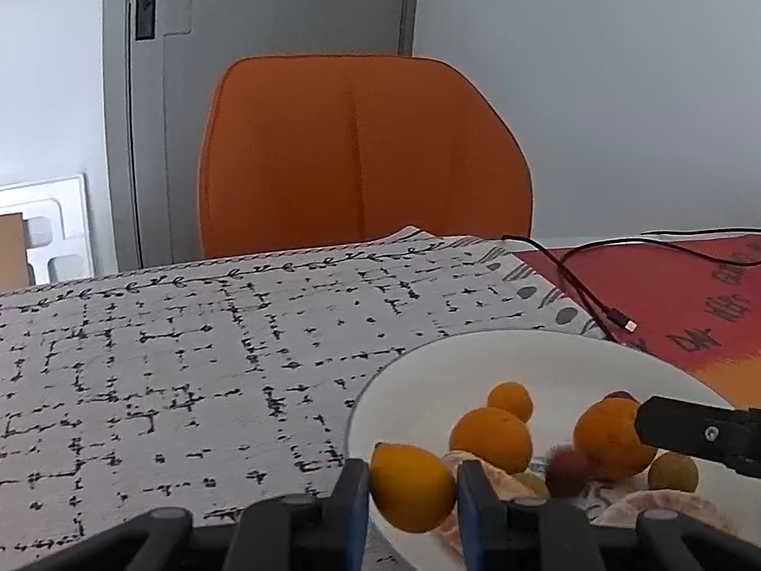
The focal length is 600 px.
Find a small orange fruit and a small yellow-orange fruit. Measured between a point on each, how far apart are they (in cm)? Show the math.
Small orange fruit: at (487, 432), depth ~ 26.0 cm
Small yellow-orange fruit: at (607, 439), depth ~ 26.6 cm
Gap across the image ~ 5.8 cm
Depth gap = 26.6 - 26.0 = 0.6 cm
Total distance = sqrt(gap across the image**2 + depth gap**2) = sqrt(5.8**2 + 0.6**2) = 5.8 cm
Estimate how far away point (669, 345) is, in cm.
43.1
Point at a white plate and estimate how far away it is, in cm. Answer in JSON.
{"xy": [420, 396], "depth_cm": 29.3}
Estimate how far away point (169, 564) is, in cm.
7.8
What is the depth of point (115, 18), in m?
1.223
